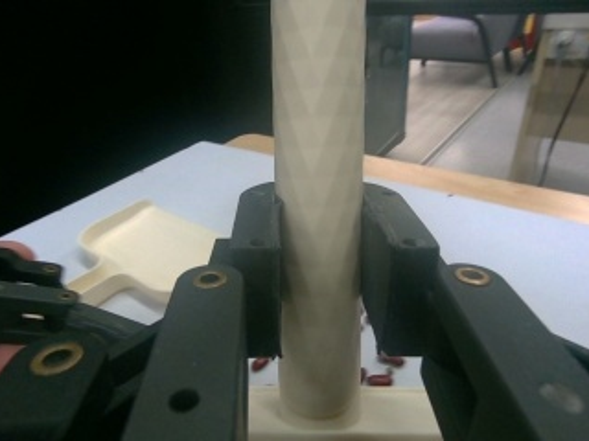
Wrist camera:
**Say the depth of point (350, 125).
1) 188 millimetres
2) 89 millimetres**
2) 89 millimetres

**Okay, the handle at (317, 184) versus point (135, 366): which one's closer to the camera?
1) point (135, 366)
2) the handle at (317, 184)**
1) point (135, 366)

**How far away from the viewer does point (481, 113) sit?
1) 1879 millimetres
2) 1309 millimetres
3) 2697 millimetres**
3) 2697 millimetres

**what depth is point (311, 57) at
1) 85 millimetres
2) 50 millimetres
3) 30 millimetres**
1) 85 millimetres

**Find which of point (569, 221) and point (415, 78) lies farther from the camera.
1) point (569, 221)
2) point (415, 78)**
2) point (415, 78)

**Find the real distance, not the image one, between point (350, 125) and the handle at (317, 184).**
15 millimetres

